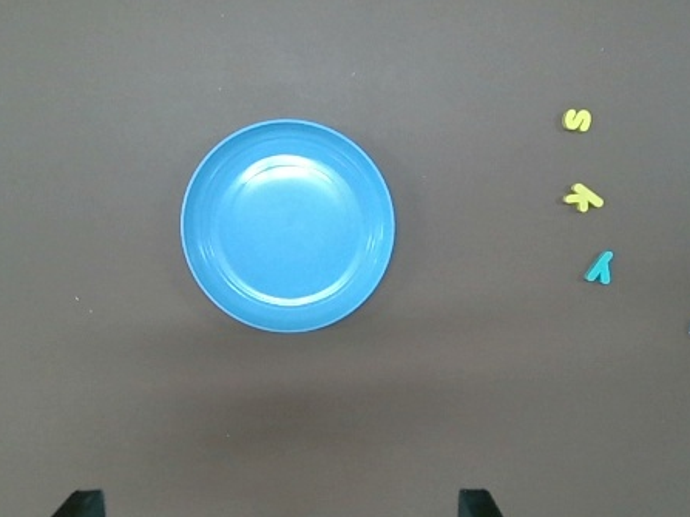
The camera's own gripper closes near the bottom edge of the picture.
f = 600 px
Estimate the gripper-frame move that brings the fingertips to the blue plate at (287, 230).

left: 2.2 centimetres; up: 7.0 centimetres; forward: 41.5 centimetres

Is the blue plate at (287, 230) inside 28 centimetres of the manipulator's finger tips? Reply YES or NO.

NO

